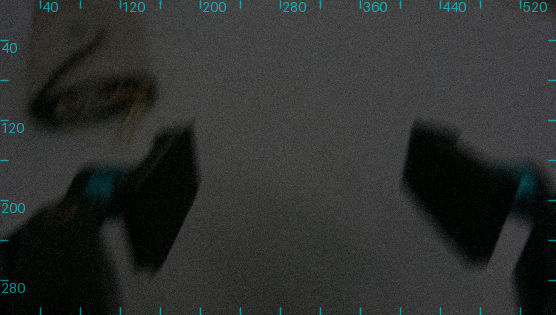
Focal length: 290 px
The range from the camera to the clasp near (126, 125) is 16.0cm.
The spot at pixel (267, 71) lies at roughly 19.9cm from the camera.
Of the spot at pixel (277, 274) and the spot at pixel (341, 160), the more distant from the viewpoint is the spot at pixel (341, 160).
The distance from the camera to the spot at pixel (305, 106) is 18.2cm.
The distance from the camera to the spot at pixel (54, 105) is 15.2cm.
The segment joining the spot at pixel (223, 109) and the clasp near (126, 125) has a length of 5.5cm.
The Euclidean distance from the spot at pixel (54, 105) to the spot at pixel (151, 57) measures 7.1cm.
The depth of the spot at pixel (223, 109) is 17.5cm.
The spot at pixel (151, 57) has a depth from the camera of 19.9cm.
